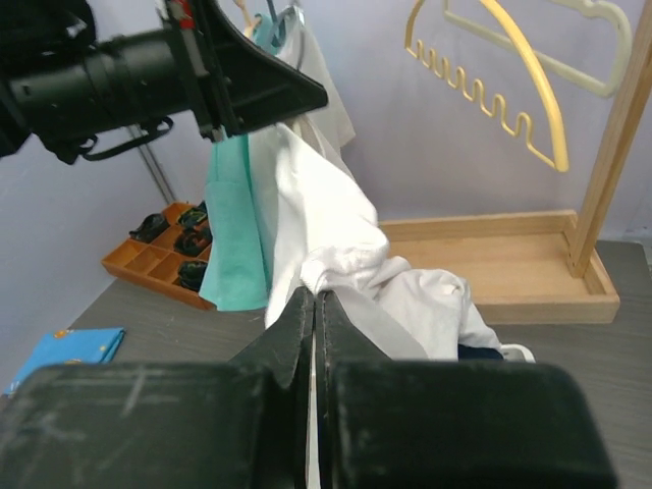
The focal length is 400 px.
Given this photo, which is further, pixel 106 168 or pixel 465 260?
pixel 106 168

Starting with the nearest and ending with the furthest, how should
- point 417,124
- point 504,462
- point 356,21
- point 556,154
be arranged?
1. point 504,462
2. point 556,154
3. point 356,21
4. point 417,124

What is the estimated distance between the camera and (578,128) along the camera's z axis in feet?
2.245

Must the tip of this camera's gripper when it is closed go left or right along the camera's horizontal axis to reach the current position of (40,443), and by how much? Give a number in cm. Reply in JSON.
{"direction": "left", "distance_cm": 1.9}

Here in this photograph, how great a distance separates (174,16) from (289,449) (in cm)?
26.2

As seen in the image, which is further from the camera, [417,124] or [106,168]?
[106,168]

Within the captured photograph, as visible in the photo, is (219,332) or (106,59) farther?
(219,332)

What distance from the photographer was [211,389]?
0.106 feet

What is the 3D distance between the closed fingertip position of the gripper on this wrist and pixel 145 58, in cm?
21.4

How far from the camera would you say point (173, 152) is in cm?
107.2

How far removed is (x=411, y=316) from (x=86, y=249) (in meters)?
0.841

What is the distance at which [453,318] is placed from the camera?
0.483m

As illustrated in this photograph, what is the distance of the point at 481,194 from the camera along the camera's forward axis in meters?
0.829

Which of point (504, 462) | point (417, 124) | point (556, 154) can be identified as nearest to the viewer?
point (504, 462)

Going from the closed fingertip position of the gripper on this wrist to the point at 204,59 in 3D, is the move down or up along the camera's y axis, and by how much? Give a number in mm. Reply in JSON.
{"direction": "up", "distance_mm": 142}

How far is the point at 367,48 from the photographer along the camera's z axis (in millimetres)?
720

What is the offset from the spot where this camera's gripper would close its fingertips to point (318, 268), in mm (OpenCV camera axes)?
(1, -11, -15)

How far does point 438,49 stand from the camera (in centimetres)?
68.0

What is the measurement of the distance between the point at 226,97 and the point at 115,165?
0.876 m

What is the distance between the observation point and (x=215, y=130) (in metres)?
0.281

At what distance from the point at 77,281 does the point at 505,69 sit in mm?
1010

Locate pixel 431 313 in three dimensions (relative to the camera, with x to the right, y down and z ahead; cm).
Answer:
(13.2, 7.6, 47.5)

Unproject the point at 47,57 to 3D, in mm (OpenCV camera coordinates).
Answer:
(-175, -123, 254)

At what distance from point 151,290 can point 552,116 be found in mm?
854

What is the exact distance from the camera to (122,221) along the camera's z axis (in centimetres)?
105.3

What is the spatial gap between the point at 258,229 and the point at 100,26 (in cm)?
78.1

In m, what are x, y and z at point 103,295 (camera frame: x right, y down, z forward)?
(-0.517, 0.111, 0.946)
